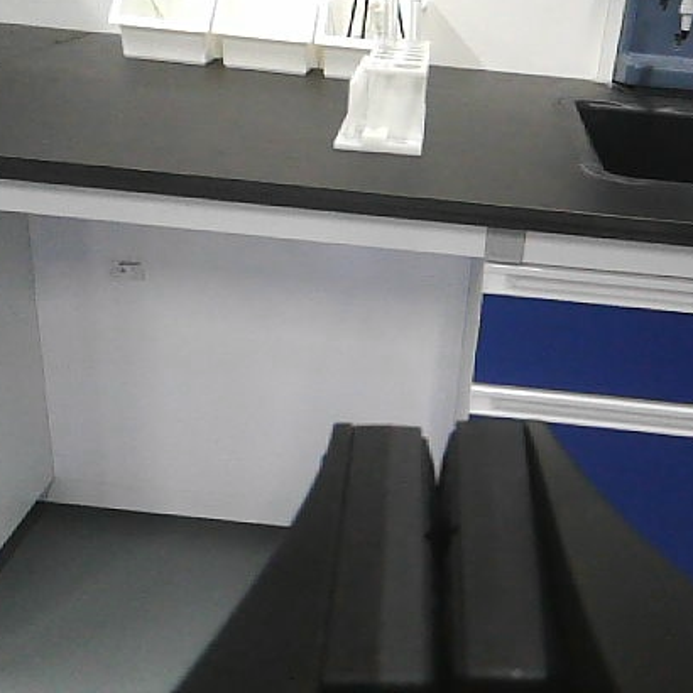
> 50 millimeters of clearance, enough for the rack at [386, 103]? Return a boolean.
false
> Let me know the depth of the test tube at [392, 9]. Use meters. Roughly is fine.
About 1.37 meters.
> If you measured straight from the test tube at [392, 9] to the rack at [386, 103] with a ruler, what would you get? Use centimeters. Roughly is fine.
Best guess: 47 centimeters.
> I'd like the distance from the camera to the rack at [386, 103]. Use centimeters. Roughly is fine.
It's roughly 96 centimeters from the lens.
